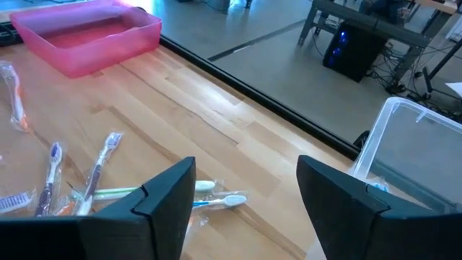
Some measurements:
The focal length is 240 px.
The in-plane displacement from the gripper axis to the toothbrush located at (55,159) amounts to 26 cm to the left and 10 cm down.
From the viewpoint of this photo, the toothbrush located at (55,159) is 33 cm away.
